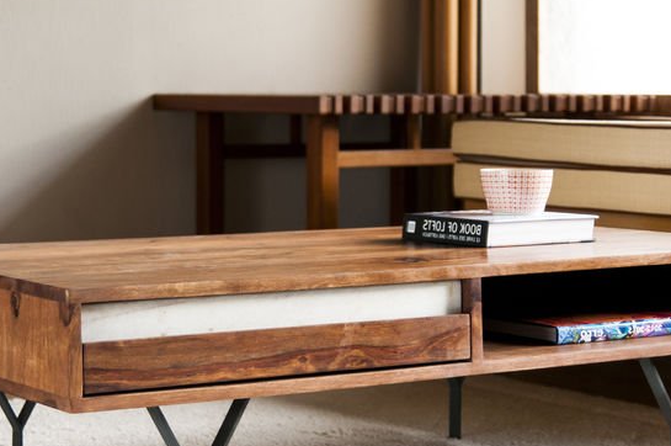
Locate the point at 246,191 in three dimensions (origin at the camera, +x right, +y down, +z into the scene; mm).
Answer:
(-245, -87, 4302)

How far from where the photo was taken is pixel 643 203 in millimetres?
3230

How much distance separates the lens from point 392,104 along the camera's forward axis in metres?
3.72

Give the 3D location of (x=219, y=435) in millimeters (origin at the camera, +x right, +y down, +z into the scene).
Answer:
(-150, 275, 2009)

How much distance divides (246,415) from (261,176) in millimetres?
1458

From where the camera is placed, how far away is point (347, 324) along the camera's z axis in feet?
6.51

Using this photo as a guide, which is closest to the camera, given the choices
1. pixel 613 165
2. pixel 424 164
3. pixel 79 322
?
pixel 79 322

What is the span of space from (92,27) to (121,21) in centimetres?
8

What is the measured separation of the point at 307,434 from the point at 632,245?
2.45ft

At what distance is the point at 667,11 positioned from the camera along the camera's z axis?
420 cm

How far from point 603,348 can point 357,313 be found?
1.37ft

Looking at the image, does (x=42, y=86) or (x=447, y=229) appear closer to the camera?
(x=447, y=229)

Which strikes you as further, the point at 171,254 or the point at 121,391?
the point at 171,254

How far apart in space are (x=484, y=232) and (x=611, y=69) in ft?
7.28

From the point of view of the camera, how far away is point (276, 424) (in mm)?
2880

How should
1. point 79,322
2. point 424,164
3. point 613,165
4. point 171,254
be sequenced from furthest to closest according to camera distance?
point 424,164 > point 613,165 > point 171,254 > point 79,322

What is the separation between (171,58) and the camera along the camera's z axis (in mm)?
4172

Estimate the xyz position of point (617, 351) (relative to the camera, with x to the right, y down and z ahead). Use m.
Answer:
(0.40, 0.18, 2.21)

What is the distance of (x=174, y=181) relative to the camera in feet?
13.8

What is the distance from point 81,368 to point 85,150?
2355 millimetres

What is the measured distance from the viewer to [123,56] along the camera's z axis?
13.5 feet

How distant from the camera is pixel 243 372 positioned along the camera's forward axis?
6.25 ft
